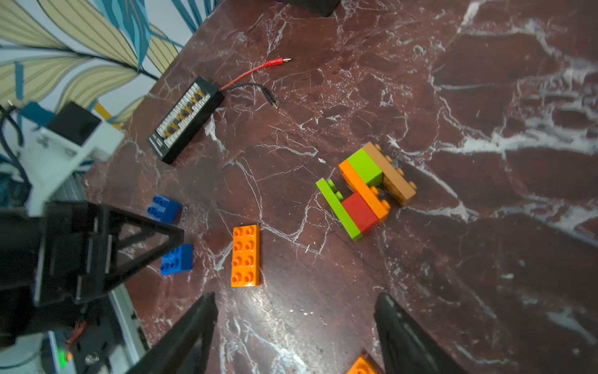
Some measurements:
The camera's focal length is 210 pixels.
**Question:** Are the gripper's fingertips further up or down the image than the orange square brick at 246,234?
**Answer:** down

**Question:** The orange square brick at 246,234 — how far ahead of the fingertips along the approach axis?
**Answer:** 14 centimetres

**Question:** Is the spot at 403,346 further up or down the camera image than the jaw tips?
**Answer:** down

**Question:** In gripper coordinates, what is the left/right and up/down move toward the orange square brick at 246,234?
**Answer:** left: 6 centimetres, then down: 7 centimetres

